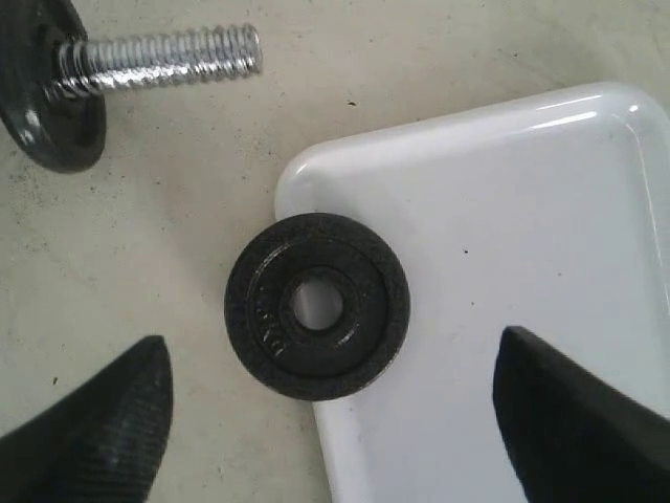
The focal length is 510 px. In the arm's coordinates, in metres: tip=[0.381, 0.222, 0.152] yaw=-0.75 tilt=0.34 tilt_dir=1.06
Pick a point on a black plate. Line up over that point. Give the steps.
Black plate: pixel (316, 306)
Spot straight below the gripper: (348, 288)
Error right in the image ≈ -0.016 m
Error up in the image ≈ -0.011 m
Image right, in the arm's axes = (cos(yaw), sin(yaw)) = (cos(-0.75), sin(-0.75)) = (0.732, -0.682)
Image up, in the arm's axes = (-sin(yaw), cos(yaw)) = (0.682, 0.732)
Move = error right × image right + error up × image up = -0.016 × (0.732, -0.682) + (-0.011) × (0.682, 0.732) = (-0.019, 0.003) m
Target = tip + move = (0.381, 0.222) + (-0.019, 0.003) = (0.362, 0.225) m
Distance to move = √((-0.019)² + 0.003²) = 0.019 m
Lined up before the move (within 0.02 m)? 0.019 < 0.02, so yes
